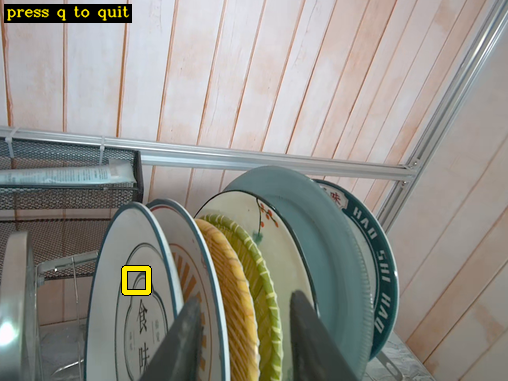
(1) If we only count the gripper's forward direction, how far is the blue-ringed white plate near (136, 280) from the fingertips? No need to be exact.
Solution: ~8 centimeters
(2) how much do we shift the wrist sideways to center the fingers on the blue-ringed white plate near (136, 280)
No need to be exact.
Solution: left: 8 centimeters
